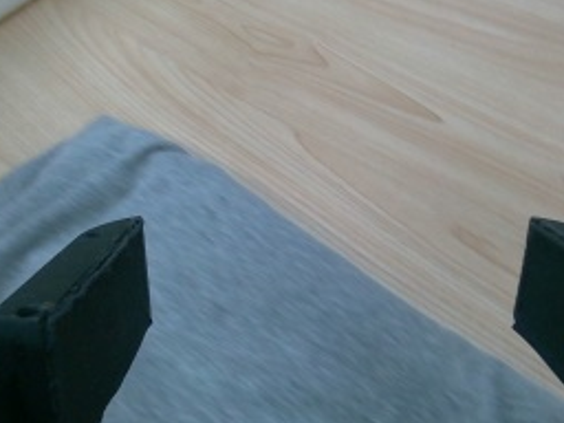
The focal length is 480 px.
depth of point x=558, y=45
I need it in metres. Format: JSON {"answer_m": 0.268}
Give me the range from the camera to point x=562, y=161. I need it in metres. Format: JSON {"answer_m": 0.228}
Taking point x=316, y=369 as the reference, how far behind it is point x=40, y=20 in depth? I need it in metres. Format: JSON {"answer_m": 0.154}
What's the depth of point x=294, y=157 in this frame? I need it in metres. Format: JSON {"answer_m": 0.238}
